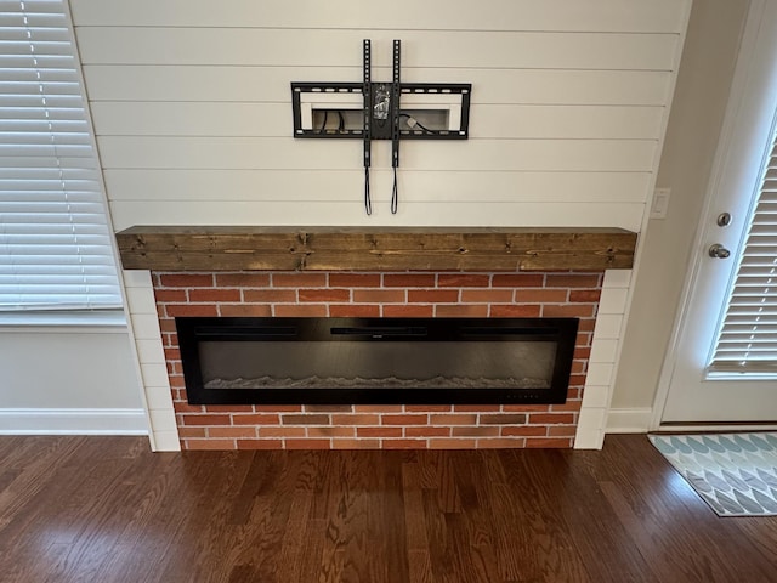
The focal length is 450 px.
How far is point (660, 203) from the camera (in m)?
1.92
